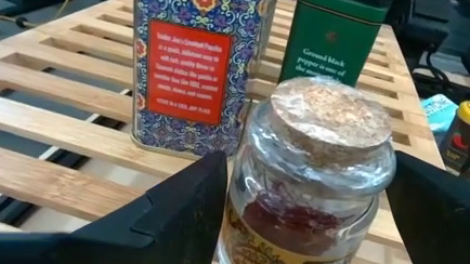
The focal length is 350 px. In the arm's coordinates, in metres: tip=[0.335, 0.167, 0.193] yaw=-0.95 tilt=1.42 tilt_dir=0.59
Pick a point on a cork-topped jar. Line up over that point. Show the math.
Cork-topped jar: pixel (313, 185)
Going straight down, the gripper lands at: (299, 162)
Offset right in the picture ≈ -0.003 m
Offset up in the picture ≈ -0.028 m
Picture right, in the arm's axes = (cos(yaw), sin(yaw)) = (cos(-0.95), sin(-0.95)) = (0.582, -0.813)
Picture up, in the arm's axes = (-sin(yaw), cos(yaw)) = (0.813, 0.582)
Move = offset right × picture right + offset up × picture up = -0.003 × (0.582, -0.813) + (-0.028) × (0.813, 0.582) = (-0.025, -0.014) m
Goal = tip + move = (0.335, 0.167) + (-0.025, -0.014) = (0.310, 0.153) m
Length of the move = √((-0.025)² + (-0.014)²) = 0.029 m
Lined up before moving (within 0.02 m)? 0.029 ≥ 0.02, so no
